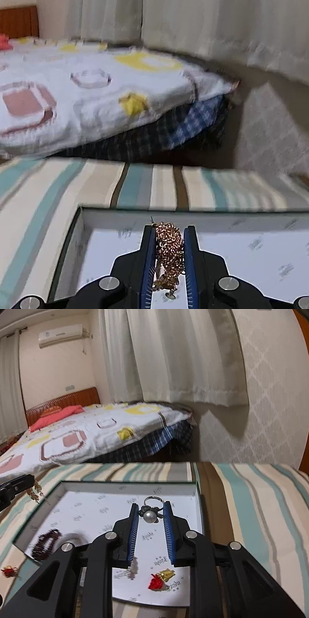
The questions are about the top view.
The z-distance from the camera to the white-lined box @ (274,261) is 24 centimetres.
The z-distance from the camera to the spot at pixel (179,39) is 95 centimetres.
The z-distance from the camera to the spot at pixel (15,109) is 53 centimetres.
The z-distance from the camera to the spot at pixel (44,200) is 31 centimetres.
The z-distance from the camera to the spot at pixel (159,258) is 11 centimetres.
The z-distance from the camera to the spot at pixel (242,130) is 98 centimetres.
